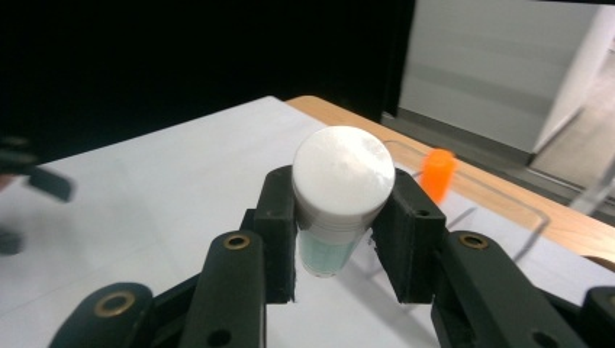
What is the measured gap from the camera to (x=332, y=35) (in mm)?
1392

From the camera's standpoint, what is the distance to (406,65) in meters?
1.786

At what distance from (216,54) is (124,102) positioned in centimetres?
32.9

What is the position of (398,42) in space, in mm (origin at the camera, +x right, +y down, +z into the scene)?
(501, -717, 1724)

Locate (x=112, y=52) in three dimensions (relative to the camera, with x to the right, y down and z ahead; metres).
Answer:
(-0.514, -0.319, 0.827)

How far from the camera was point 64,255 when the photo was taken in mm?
307

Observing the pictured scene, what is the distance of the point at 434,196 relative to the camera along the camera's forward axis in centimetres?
22.6

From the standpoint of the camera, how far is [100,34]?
2.598 ft

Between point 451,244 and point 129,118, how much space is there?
103.2 centimetres

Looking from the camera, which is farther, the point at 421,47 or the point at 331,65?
the point at 421,47

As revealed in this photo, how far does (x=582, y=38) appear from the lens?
3.792 ft

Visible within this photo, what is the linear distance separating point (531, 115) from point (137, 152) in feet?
5.149

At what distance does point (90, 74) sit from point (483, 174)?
926 millimetres

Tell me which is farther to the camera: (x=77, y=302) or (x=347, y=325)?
(x=77, y=302)

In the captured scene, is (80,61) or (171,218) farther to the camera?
(80,61)

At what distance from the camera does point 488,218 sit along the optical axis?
24.2 centimetres

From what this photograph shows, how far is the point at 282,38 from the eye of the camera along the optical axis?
120.7 cm
